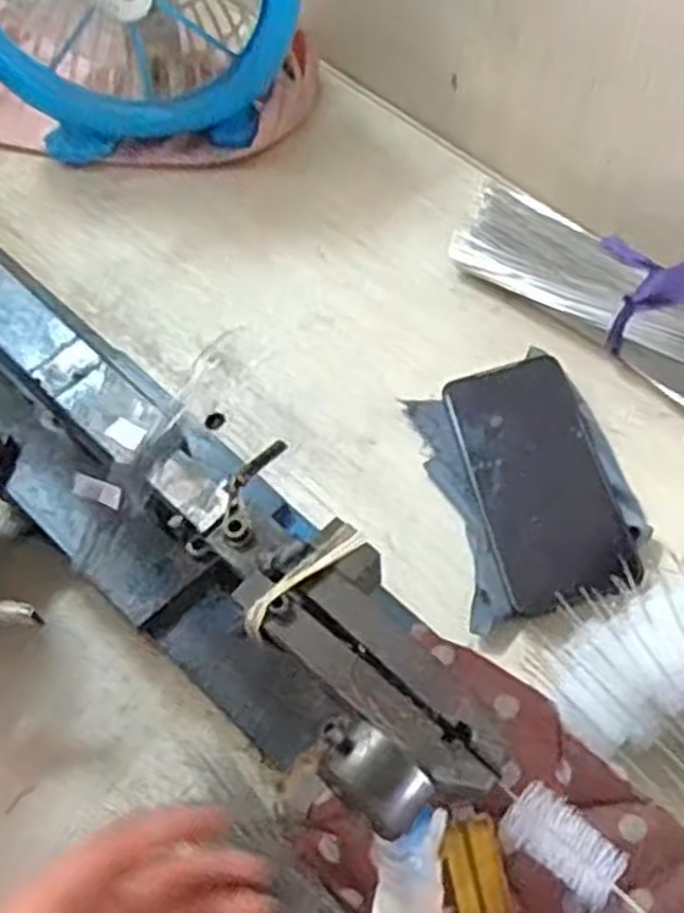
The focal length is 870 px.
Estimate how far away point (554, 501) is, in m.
0.519
